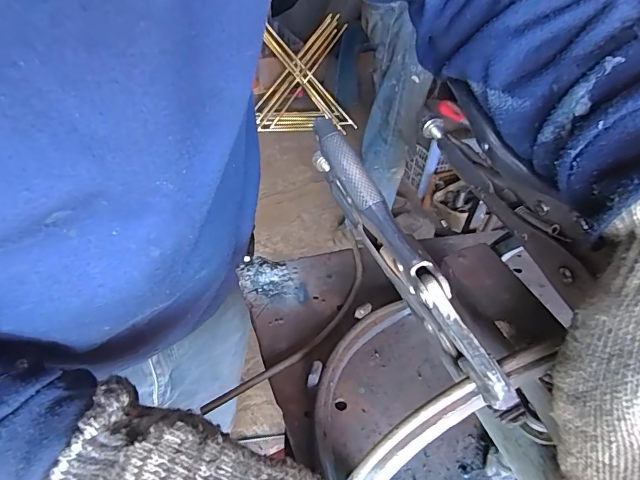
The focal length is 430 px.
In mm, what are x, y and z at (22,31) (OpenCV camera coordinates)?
(-103, -72, 141)

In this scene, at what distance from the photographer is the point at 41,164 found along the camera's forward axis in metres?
0.156

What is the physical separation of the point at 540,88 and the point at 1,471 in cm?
28.4

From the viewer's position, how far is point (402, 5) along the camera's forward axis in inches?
39.20

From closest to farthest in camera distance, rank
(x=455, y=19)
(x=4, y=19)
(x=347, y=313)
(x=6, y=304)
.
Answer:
(x=4, y=19) < (x=6, y=304) < (x=455, y=19) < (x=347, y=313)

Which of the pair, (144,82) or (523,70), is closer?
(144,82)

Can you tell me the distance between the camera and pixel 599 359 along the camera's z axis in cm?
13.1

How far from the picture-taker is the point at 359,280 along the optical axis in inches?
13.26

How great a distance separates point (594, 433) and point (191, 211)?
7.27 inches

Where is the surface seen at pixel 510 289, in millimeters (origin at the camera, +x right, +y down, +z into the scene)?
(91, 24, 212)

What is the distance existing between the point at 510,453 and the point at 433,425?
0.239 feet

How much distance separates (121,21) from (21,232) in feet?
0.307

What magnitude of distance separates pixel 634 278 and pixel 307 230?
1.502 meters

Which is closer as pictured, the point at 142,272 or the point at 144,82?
the point at 144,82

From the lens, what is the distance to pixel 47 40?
14.4cm

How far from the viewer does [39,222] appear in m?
0.169

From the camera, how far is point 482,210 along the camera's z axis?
1.343 feet

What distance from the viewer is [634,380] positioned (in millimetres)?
122

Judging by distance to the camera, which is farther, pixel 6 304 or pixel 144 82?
pixel 6 304

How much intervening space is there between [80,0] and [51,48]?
20 millimetres

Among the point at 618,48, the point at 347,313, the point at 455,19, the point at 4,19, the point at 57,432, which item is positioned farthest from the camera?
the point at 347,313

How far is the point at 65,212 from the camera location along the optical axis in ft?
0.567

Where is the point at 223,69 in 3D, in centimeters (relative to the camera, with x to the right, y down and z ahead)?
(-4.7, -8.2, 20.4)
